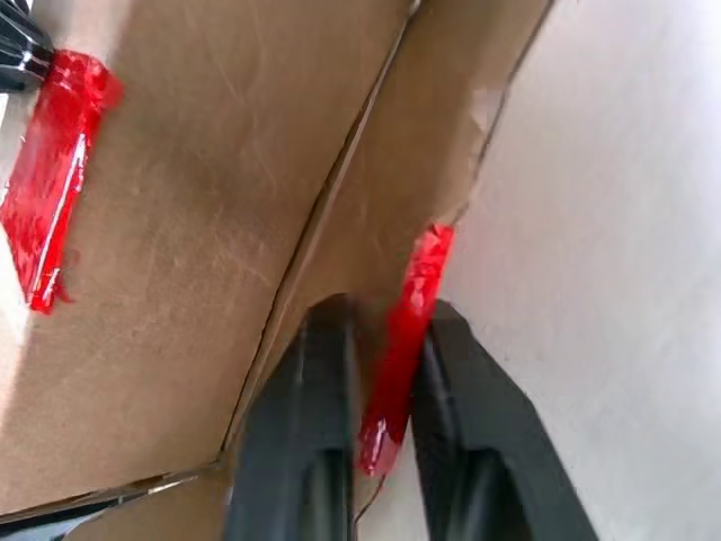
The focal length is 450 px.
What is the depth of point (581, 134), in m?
0.104
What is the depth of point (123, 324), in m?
0.085
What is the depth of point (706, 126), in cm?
9.3
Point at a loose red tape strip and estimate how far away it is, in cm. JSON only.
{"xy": [401, 337], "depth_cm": 7.1}
